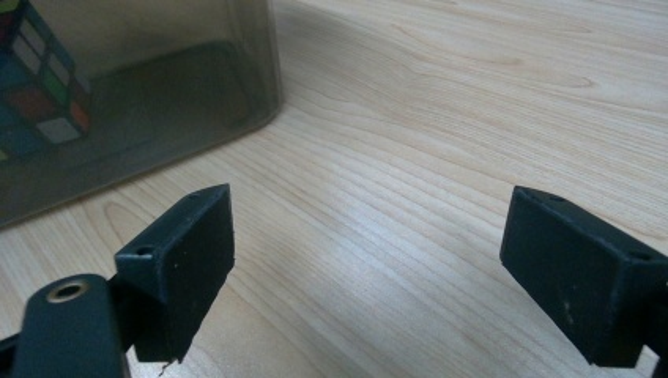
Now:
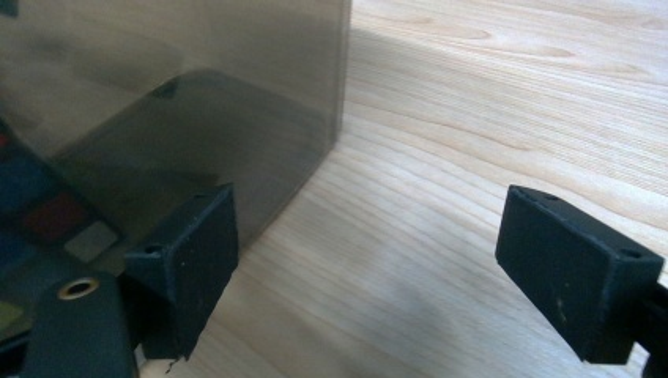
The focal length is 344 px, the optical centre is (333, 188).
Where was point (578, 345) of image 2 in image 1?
on the gripper
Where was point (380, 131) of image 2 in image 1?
[471, 197]
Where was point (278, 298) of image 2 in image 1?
out of view
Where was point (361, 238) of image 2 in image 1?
[457, 340]
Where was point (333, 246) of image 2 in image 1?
[423, 347]
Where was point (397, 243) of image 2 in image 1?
[503, 352]
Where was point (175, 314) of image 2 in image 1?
on the gripper
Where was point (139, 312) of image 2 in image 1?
on the gripper
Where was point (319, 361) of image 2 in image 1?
out of view
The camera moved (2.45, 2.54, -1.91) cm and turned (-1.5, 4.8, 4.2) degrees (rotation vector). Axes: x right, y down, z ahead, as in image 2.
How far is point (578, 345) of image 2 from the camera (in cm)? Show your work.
In image 1: it moves with the camera, so can't triangulate
Estimated depth ≈ 7.0 cm
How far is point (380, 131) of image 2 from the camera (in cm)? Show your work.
In image 1: (471, 197)
Lens distortion: small
Without the rotation = (471, 197) rotated by (1.5, -4.8, -4.2) degrees = (439, 179)
Disparity in x = 439 - 380 = 59 px
Pixels from centre = 439 - 333 = 106 px
Depth = (focal length * move right - pixels from centre * move ahead) / disparity = (344 * 2.45 - 106 * (-1.91)) / 59 = (842.8 - (-202.46)) / 59 = 1045.26 / 59 = 17.7 cm
